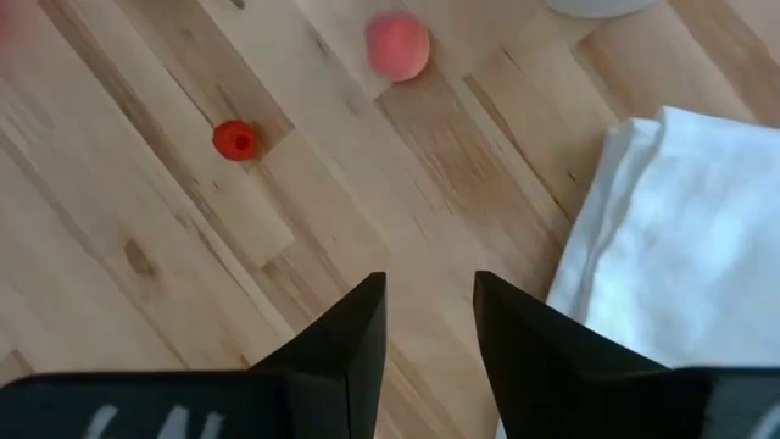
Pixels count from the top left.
Input: How far is it, along the gripper's heading, from the fingertips to the pink ball at pixel (396, 32)?
Output: about 10.2cm
Input: From the wrist cam's point of view, where is the pink ball at pixel (396, 32) relative to the gripper's aim, horizontally and vertically?
Output: 1.1cm left; 7.2cm up
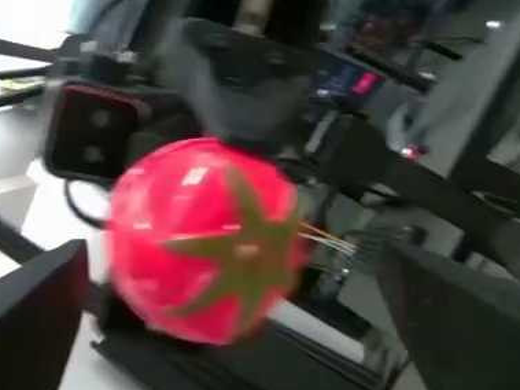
Input: From the wrist cam's point of view, where is the red toy tomato at pixel (202, 234) relative to the gripper's aim, horizontally and vertically?
Output: 0.9cm left; 0.8cm up
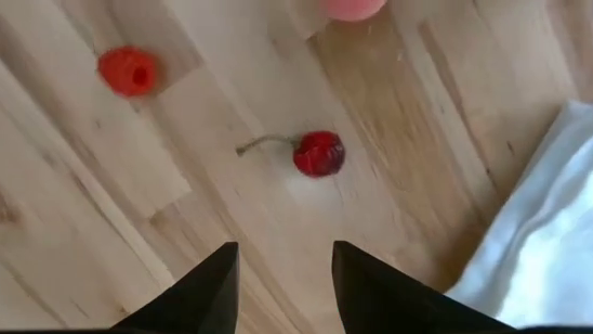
Input: From the wrist cam's point of view, where is the red berry at pixel (126, 63) relative to the gripper's aim, horizontally and vertically?
Output: 6.8cm left; 5.6cm up
